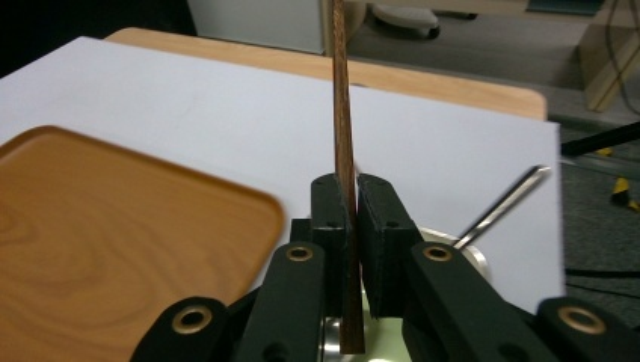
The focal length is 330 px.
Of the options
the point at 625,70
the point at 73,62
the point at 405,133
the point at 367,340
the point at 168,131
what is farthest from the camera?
the point at 625,70

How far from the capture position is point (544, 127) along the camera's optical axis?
1.201 feet

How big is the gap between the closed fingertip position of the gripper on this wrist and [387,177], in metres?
0.23

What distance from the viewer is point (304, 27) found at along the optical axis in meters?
1.48

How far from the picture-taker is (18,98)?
19.12 inches

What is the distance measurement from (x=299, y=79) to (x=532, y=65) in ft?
4.94

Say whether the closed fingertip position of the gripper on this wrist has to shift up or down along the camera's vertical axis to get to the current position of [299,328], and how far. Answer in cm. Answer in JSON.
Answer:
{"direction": "down", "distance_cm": 1.6}

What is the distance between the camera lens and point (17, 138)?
400 millimetres

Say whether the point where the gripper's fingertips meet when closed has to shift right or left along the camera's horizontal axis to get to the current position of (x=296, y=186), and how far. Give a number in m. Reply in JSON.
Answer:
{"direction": "left", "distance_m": 0.032}

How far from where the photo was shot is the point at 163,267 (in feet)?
0.92

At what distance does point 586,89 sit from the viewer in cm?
132.6

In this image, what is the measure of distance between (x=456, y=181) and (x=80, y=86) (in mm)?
550

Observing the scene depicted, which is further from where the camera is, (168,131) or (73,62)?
(73,62)

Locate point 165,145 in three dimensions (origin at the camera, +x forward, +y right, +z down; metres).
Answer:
(0.391, -0.184, -0.042)

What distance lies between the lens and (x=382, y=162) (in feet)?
1.14

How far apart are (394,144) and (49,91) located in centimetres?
52.1

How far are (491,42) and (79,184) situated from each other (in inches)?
73.65

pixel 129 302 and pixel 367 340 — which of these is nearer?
pixel 367 340

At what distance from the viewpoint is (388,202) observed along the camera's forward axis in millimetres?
87

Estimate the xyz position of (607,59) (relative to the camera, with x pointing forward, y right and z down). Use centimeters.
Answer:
(120.4, 106.5, -44.8)

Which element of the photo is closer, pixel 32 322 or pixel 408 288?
pixel 408 288

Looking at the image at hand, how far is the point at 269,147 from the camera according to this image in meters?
0.38

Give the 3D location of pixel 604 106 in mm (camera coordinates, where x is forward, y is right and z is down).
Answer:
(1248, 1094, -285)

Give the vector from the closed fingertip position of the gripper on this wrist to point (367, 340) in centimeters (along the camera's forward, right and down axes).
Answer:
(10.7, 2.4, 10.1)

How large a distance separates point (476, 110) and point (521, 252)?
191 millimetres

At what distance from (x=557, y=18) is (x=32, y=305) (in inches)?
58.62

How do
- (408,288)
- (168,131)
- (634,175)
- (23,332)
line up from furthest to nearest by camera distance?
1. (634,175)
2. (168,131)
3. (23,332)
4. (408,288)
